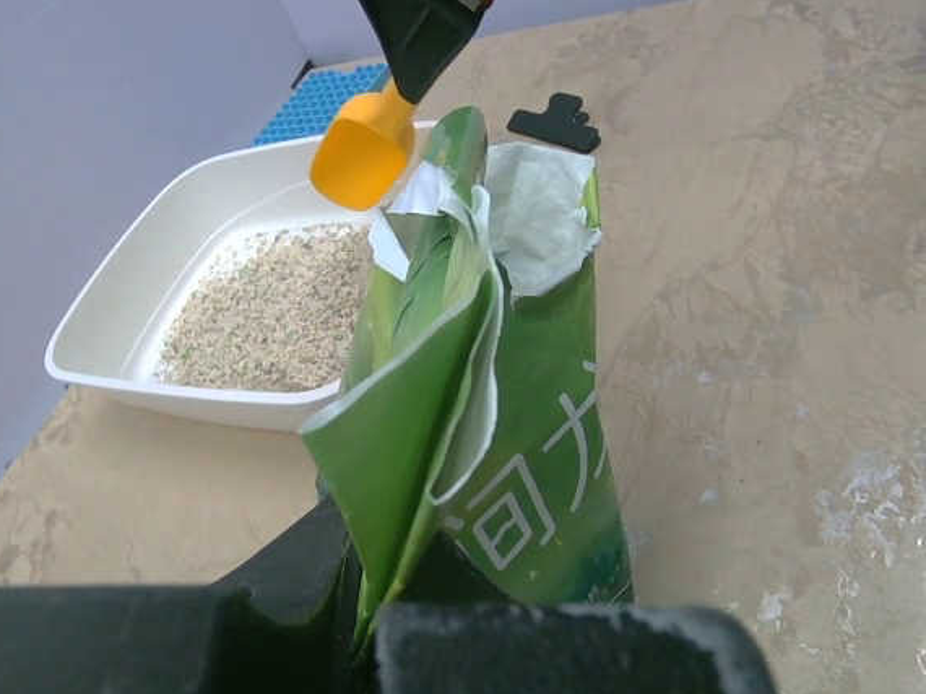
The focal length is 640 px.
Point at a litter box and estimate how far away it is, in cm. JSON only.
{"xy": [237, 195], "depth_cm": 64.9}
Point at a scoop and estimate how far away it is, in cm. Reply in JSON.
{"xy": [364, 151], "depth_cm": 41.9}
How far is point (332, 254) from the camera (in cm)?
59.2
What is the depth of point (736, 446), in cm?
34.3
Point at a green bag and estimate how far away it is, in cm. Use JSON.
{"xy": [462, 426], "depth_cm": 8.5}
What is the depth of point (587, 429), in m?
0.188
